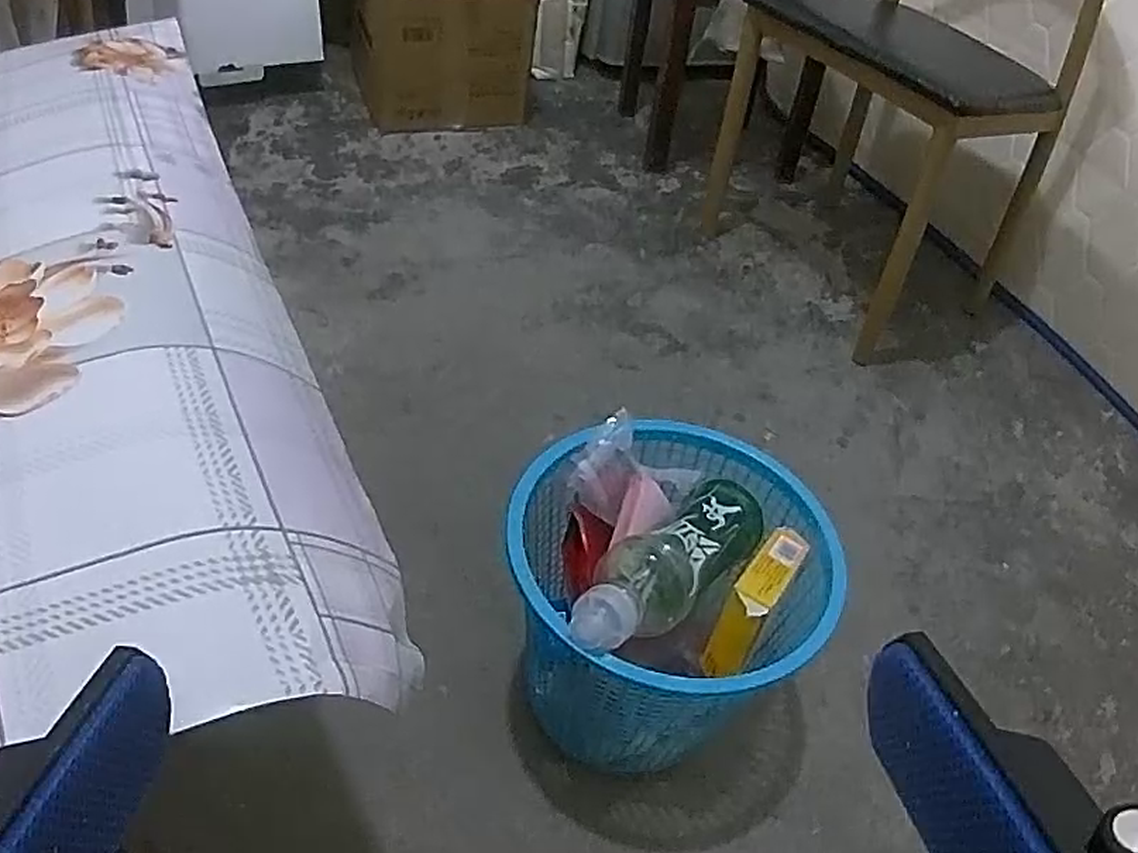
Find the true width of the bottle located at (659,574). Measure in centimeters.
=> 6.0 cm.
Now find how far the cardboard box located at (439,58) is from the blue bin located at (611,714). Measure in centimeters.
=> 123.7 cm.
